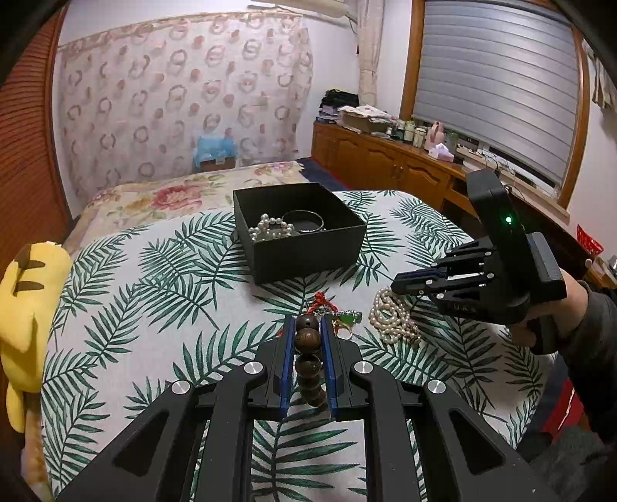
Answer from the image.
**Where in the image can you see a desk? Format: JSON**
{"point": [116, 309]}

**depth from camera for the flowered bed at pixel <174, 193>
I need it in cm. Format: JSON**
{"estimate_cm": 104}

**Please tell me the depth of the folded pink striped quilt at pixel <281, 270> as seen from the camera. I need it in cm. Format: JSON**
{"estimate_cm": null}

